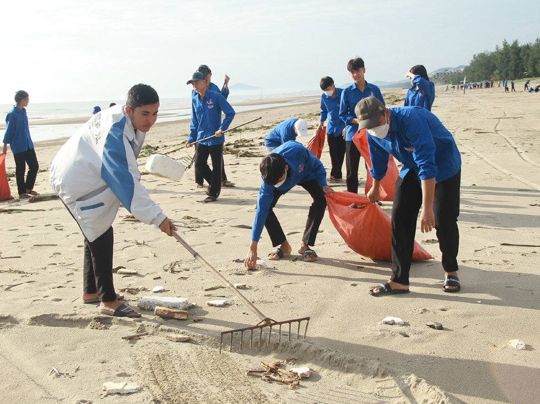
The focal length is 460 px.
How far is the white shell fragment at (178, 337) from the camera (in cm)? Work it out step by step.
Edges: (164, 336), (191, 339)
True size ≈ 16.1 cm
Size in pixels = √((191 - 164)² + (339 - 336)²) = 27 px
Depth = focal length · true size / size in pixels = 460 · 16.1 / 27 = 274.3 cm
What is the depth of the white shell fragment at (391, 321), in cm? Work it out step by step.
Edges: (381, 321), (406, 323)
True size ≈ 15.7 cm
Size in pixels = √((406 - 381)² + (323 - 321)²) = 25 px
Depth = focal length · true size / size in pixels = 460 · 15.7 / 25 = 288.9 cm
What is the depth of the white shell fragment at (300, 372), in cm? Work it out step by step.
Edges: (289, 370), (310, 369)
True size ≈ 11.1 cm
Size in pixels = √((310 - 289)² + (370 - 369)²) = 21 px
Depth = focal length · true size / size in pixels = 460 · 11.1 / 21 = 243.1 cm
